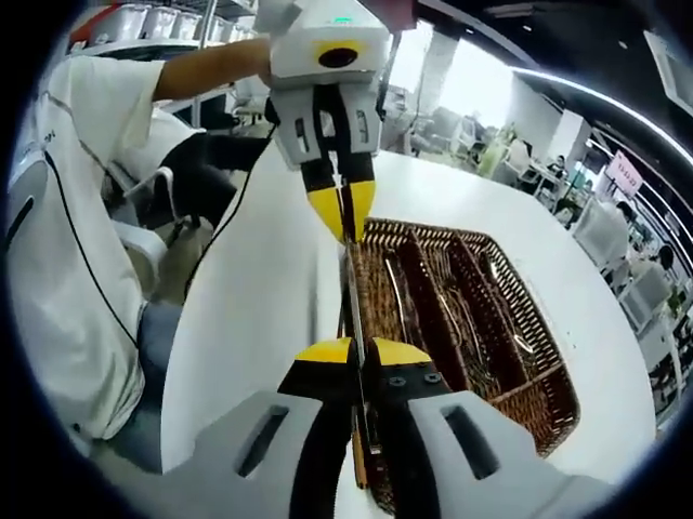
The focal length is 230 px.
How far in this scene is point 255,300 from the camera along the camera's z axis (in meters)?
0.233

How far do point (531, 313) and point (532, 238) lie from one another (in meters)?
0.394

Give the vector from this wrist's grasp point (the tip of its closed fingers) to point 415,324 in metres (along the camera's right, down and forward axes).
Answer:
(0.054, 0.041, 0.119)

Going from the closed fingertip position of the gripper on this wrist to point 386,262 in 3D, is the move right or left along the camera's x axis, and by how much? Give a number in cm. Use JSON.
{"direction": "right", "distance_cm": 2.7}

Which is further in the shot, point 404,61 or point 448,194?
point 404,61

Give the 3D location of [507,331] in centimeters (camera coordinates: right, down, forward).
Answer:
(17.2, 10.5, 21.0)

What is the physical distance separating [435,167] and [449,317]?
0.620m

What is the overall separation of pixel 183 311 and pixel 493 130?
4.680 metres

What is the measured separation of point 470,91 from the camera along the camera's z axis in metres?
3.260

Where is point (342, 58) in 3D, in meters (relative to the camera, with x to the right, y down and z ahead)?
(-0.010, -0.114, 0.109)

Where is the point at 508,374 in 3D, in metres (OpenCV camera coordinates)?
(0.168, 0.150, 0.183)

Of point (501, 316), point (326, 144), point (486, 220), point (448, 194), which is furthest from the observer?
point (448, 194)

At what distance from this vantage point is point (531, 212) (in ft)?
2.323

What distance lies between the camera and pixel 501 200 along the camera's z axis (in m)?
0.687

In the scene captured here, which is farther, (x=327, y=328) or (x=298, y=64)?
(x=327, y=328)

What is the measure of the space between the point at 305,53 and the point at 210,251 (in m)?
0.267

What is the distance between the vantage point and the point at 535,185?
2909mm

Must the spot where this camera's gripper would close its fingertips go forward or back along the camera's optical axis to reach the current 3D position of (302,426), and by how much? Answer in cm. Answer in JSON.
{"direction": "back", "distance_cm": 8.0}

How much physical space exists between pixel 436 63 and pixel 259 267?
14.662 feet

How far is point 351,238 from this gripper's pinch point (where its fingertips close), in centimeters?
8.1

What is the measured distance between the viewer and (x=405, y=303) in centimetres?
26.8

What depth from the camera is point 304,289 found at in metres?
0.263

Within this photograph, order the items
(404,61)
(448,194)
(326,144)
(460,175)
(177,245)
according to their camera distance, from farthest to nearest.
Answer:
(404,61), (177,245), (460,175), (448,194), (326,144)

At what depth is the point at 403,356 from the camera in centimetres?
8.9

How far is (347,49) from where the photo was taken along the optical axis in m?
0.100

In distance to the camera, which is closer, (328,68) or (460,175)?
(328,68)

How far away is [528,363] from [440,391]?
0.892 feet
